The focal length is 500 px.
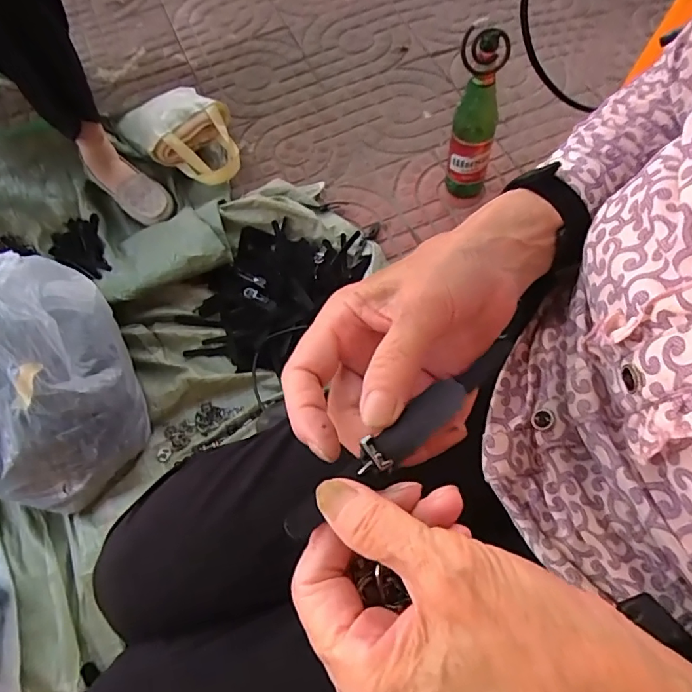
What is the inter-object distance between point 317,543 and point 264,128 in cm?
97.8

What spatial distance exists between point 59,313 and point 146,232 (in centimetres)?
26.8

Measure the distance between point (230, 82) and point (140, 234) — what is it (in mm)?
424

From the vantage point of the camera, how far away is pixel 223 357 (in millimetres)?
784

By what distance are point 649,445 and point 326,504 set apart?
13.0cm

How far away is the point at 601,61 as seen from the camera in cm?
109.2

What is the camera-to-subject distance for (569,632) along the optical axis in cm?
14.6

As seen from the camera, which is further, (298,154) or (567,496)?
(298,154)

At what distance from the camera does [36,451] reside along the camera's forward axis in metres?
0.60

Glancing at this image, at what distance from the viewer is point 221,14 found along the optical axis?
112.8cm

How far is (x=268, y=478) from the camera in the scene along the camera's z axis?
0.31m

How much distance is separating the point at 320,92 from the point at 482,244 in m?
0.96

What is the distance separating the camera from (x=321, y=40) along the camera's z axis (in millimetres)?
1110

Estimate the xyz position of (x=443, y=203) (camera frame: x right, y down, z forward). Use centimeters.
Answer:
(17.9, -26.2, 92.8)

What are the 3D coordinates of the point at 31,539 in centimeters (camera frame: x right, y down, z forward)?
(-40.3, 24.8, 64.6)

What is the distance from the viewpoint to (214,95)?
1.06m

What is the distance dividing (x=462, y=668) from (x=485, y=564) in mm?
30

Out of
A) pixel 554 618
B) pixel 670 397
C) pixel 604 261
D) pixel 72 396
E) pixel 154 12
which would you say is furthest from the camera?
pixel 154 12

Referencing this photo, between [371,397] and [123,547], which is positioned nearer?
[371,397]

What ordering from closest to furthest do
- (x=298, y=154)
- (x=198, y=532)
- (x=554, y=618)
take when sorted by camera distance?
(x=554, y=618), (x=198, y=532), (x=298, y=154)

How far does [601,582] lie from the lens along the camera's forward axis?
10.41 inches

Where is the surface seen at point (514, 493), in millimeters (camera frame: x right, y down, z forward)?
(100, 87, 300)
